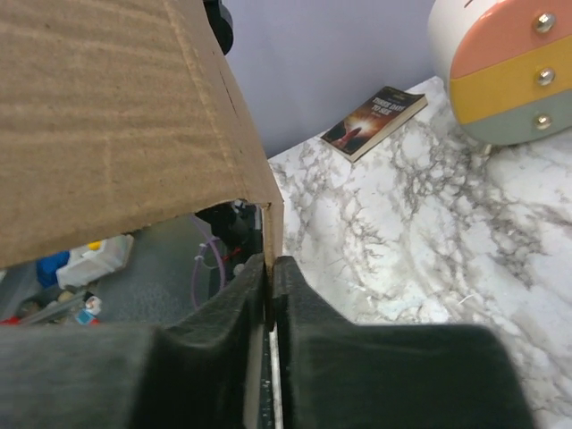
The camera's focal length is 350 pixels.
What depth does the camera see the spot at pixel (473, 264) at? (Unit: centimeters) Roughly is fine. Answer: Roughly 50 centimeters
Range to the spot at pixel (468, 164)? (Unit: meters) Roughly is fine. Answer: Roughly 0.61 meters
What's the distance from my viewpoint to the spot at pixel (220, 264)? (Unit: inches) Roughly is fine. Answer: Roughly 29 inches
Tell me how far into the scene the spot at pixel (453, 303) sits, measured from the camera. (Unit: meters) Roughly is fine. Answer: Roughly 0.48 meters
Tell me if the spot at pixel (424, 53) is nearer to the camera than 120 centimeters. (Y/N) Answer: Y
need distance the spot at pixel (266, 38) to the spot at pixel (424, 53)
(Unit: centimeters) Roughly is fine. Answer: Roughly 37 centimeters
